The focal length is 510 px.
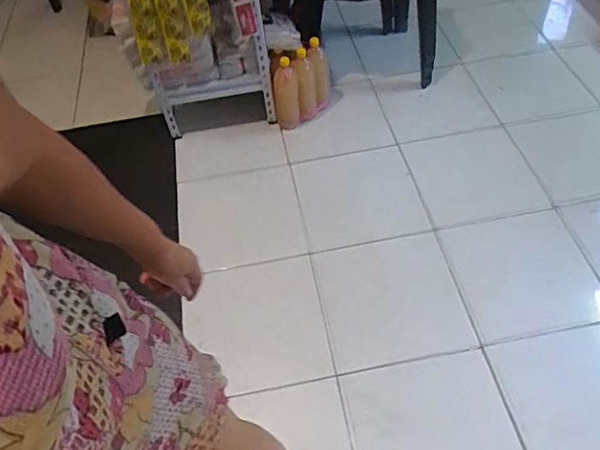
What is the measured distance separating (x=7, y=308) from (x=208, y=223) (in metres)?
1.528

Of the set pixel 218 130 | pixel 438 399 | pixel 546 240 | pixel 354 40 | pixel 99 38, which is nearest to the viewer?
pixel 438 399

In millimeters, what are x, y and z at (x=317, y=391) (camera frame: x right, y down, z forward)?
(45, 425, 1306)

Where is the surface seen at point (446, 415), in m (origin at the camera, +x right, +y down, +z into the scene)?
(0.364, 0.472, 1.265)

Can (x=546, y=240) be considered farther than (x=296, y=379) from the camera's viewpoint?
Yes

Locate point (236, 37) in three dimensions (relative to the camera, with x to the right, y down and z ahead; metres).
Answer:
(-0.207, -0.611, 1.692)

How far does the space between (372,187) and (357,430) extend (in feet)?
2.663

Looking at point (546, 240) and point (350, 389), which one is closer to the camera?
point (350, 389)

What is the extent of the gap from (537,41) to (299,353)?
176.7 cm

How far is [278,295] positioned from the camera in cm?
146.8

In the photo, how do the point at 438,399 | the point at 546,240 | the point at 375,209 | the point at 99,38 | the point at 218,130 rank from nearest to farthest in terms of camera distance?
1. the point at 438,399
2. the point at 546,240
3. the point at 375,209
4. the point at 218,130
5. the point at 99,38

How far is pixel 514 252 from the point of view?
4.851 feet

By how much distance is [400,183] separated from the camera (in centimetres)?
173.2

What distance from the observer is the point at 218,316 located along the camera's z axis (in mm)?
1382

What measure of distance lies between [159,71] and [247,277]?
766 mm

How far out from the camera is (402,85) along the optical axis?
77.25 inches

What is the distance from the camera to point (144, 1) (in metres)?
1.516

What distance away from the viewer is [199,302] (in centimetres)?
139.1

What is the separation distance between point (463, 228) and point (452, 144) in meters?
0.391

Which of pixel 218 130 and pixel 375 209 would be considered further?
pixel 218 130

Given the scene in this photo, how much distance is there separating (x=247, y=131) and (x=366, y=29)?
68.2 centimetres

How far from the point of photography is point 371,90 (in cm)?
199.9

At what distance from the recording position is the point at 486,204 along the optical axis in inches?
73.02
